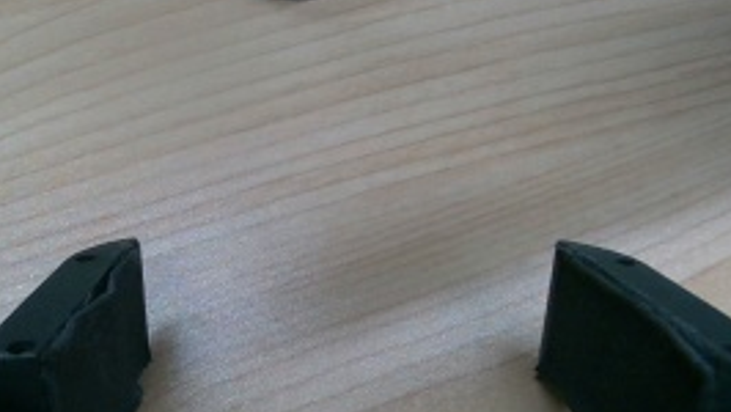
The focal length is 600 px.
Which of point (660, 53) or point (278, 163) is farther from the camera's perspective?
point (660, 53)

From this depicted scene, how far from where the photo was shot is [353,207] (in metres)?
0.12

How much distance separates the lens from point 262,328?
0.350ft

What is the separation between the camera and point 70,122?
5.00 inches

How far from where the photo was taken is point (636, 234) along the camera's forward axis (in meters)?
0.13

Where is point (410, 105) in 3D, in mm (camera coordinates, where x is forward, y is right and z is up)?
(140, 10, 23)

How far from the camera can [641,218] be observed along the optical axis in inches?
5.11

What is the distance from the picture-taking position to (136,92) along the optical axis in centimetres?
13.4

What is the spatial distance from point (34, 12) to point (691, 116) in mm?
160

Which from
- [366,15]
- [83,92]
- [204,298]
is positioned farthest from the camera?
[366,15]

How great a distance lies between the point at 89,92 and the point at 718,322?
0.414ft

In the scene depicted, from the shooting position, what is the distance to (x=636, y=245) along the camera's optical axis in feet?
0.41

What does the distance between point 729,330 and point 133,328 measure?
7.4 cm

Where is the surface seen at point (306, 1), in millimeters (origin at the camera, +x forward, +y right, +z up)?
(156, -16, 52)

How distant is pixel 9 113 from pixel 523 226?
11.4 centimetres

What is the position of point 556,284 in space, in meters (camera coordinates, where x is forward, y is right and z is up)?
(0.092, 0.028, -0.012)

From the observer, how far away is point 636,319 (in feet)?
0.25

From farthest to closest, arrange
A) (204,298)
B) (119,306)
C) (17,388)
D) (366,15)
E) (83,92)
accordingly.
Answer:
(366,15)
(83,92)
(204,298)
(119,306)
(17,388)

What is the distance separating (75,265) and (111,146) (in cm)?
5.4

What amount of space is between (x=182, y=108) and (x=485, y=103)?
69 millimetres

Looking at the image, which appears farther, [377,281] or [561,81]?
[561,81]

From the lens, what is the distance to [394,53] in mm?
149
